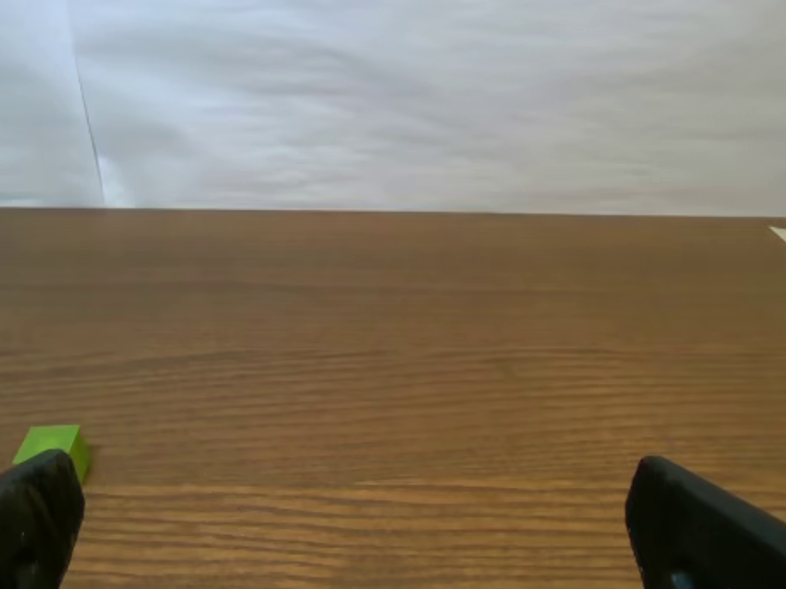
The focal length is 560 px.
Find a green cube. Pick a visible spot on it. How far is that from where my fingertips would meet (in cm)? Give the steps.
Where the fingertips would meet: at (352, 485), depth ≈ 9.9 cm
Green cube: at (55, 436), depth ≈ 30.5 cm
Forward = object depth − fingertip depth = 30.5 − 9.9 = 20.6 cm
Right of the fingertips ≈ -16.2 cm
Down from the fingertips ≈ 3.7 cm
Straight-line distance = √(forward² + right² + down²) = √(20.6² + (-16.2)² + 3.7²) = 26.5 cm
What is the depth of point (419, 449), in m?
0.34
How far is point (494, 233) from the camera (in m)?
0.61
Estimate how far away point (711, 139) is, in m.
0.62
